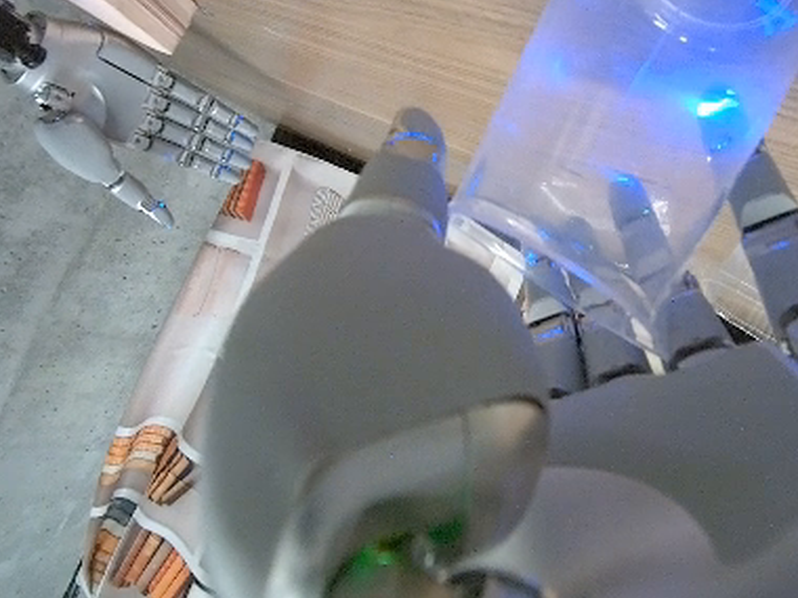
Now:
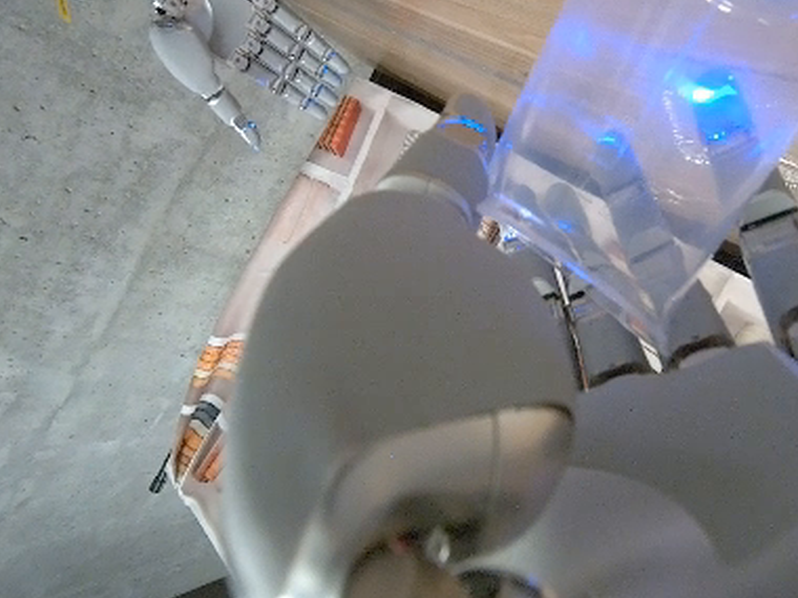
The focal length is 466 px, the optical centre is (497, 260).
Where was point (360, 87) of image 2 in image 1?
[263, 149]
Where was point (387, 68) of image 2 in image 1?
[290, 128]
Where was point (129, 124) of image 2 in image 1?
[0, 215]
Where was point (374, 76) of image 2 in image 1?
[277, 137]
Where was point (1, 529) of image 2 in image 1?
out of view
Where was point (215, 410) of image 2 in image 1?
[131, 504]
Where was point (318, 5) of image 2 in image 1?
[214, 79]
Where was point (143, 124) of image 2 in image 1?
[18, 212]
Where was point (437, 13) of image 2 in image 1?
[331, 96]
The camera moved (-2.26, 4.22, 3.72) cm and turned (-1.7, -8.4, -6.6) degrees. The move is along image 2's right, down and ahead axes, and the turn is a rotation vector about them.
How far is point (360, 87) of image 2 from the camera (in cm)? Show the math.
Same point in image 1: (263, 149)
Lens distortion: small, but non-square pixels can throw off triangulation
Depth by eye ≈ 91.5 cm
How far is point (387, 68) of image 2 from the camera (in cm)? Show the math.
Same point in image 1: (290, 128)
Lens distortion: small, but non-square pixels can throw off triangulation
Depth by eye ≈ 92.0 cm
